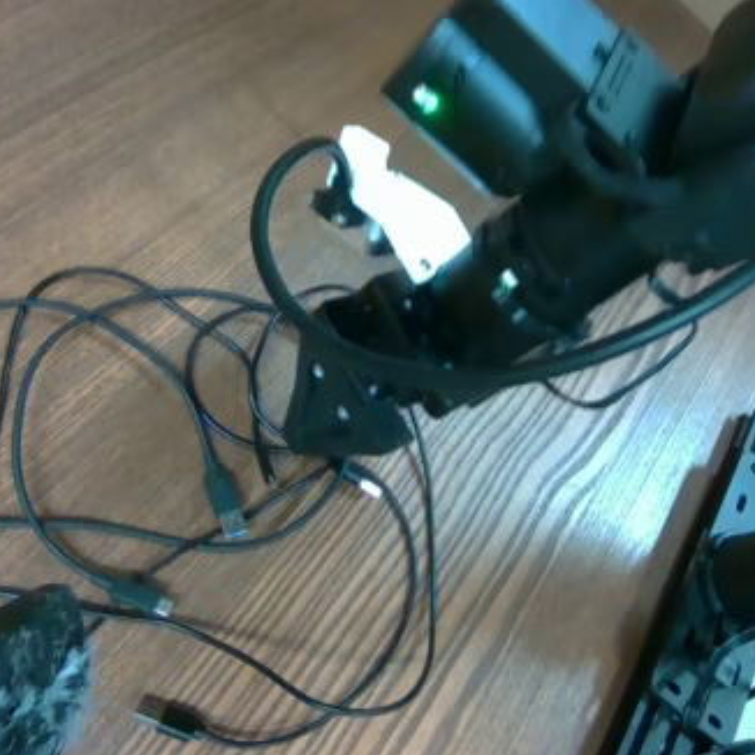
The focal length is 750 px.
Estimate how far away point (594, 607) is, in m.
0.486
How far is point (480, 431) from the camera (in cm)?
50.0
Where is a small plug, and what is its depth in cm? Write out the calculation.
Pixel: (172, 719)
Opposite edges: (136, 707), (202, 729)
Size in the image = √((202 − 136)² + (729 − 707)²) = 70 px
Physical size ≈ 3.3 cm
Depth = focal length × physical size / size in the image = 750 × 3.3 / 70 = 35.4 cm
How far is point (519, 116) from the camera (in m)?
0.258
